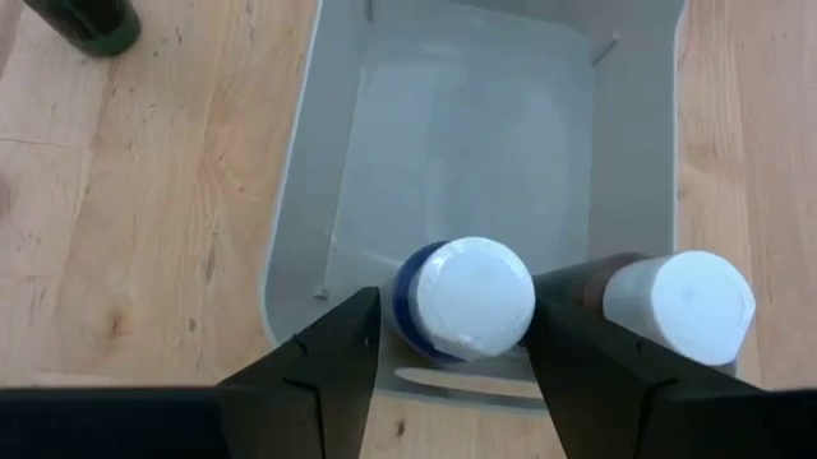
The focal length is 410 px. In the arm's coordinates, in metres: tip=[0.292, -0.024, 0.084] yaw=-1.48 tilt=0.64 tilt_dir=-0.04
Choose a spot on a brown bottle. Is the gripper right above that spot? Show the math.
Brown bottle: pixel (664, 306)
Where the gripper would land: (449, 303)
Gap right in the picture ≈ 0.047 m
Gap up in the picture ≈ -0.003 m
Picture right, in the arm's axes = (cos(yaw), sin(yaw)) = (cos(-1.48), sin(-1.48)) = (0.091, -0.996)
Picture up, in the arm's axes = (-sin(yaw), cos(yaw)) = (0.996, 0.091)
Move = gap right · picture right + gap up · picture up = 0.047 · (0.091, -0.996) + (-0.003) · (0.996, 0.091) = (0.001, -0.047) m
Target = tip + move = (0.292, -0.024) + (0.001, -0.047) = (0.293, -0.071) m
Length of the move = √(0.001² + (-0.047)²) = 0.047 m
Lined up (within 0.02 m)? 0.047 ≥ 0.02, so no
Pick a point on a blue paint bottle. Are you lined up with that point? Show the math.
Blue paint bottle: pixel (466, 300)
Where the gripper would land: (449, 303)
Gap right in the picture ≈ 0.000 m
Gap up in the picture ≈ -0.002 m
Picture right, in the arm's axes = (cos(yaw), sin(yaw)) = (cos(-1.48), sin(-1.48)) = (0.091, -0.996)
Picture up, in the arm's axes = (-sin(yaw), cos(yaw)) = (0.996, 0.091)
Move = gap right · picture right + gap up · picture up = 0.000 · (0.091, -0.996) + (-0.002) · (0.996, 0.091) = (-0.002, 0.000) m
Target = tip + move = (0.292, -0.024) + (-0.002, 0.000) = (0.290, -0.024) m
Length of the move = √((-0.002)² + 0.000²) = 0.002 m
Lined up (within 0.02 m)? 0.002 < 0.02, so yes
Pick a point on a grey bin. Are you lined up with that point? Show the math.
Grey bin: pixel (319, 166)
Where the gripper would land: (449, 303)
Gap right in the picture ≈ -0.042 m
Gap up in the picture ≈ 0.056 m
Picture right, in the arm's axes = (cos(yaw), sin(yaw)) = (cos(-1.48), sin(-1.48)) = (0.091, -0.996)
Picture up, in the arm's axes = (-sin(yaw), cos(yaw)) = (0.996, 0.091)
Move = gap right · picture right + gap up · picture up = -0.042 · (0.091, -0.996) + 0.056 · (0.996, 0.091) = (0.052, 0.047) m
Target = tip + move = (0.292, -0.024) + (0.052, 0.047) = (0.344, 0.023) m
Length of the move = √(0.052² + 0.047²) = 0.070 m
Lined up (within 0.02 m)? 0.070 ≥ 0.02, so no
